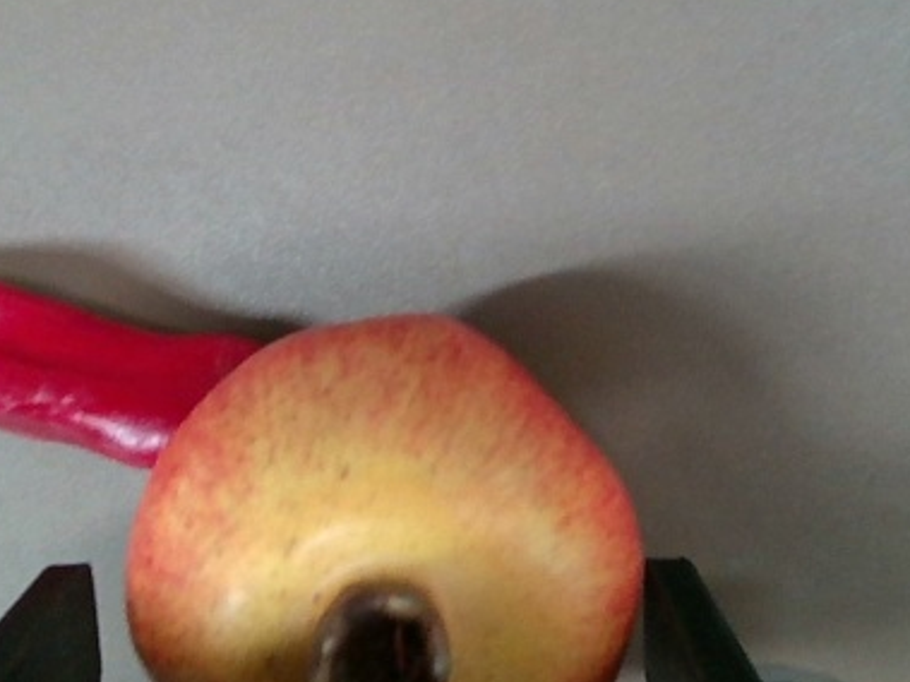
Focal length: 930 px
**Need depth of the fruit at (382, 503) from the camera. I need it in inches. Just the number.**
4.5

**to point at the fruit at (382, 503) how must the gripper move in left right and up down
I need it in inches.**
0.2 right / 1.3 up

